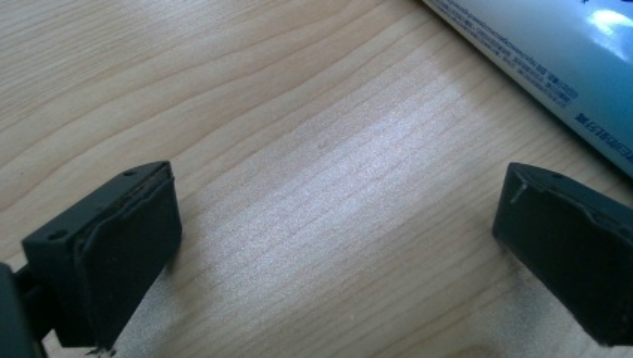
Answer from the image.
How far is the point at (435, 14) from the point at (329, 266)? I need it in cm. About 11.2 cm apart.
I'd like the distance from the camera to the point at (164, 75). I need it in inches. Approximately 4.7 in.
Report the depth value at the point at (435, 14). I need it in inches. Somewhere near 5.3 in.
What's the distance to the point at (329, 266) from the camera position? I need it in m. I'd say 0.096 m.
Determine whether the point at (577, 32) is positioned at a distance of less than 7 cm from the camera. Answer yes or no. no
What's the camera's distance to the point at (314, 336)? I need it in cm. The point at (314, 336) sits about 8.9 cm away.
